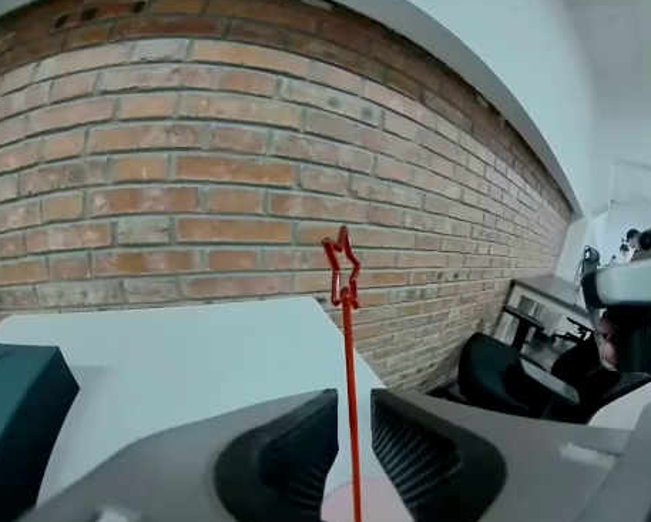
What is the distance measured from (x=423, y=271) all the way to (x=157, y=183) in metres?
0.73

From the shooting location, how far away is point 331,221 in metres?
0.49

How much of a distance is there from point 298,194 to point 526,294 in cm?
133.6

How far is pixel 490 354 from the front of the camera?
28.73 inches

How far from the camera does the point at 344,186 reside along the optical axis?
1.587 feet

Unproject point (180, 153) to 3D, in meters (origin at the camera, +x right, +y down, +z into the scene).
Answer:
(-0.265, -0.201, 0.345)

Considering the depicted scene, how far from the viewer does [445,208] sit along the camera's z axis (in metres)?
0.62

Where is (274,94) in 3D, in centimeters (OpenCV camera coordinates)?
(-10.5, -32.7, 37.4)

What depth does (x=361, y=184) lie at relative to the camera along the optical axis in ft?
1.63

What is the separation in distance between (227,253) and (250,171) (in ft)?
0.54

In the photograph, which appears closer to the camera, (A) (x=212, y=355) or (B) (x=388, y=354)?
(A) (x=212, y=355)

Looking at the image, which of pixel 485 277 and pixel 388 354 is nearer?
pixel 388 354

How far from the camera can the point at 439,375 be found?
3.175 ft

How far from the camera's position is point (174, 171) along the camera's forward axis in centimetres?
34.9

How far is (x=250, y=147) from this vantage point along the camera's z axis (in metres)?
0.39

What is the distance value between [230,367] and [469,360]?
2.841 feet

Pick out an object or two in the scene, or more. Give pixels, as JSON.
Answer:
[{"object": "star stick", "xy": [349, 382]}]

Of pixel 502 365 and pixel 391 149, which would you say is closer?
pixel 391 149
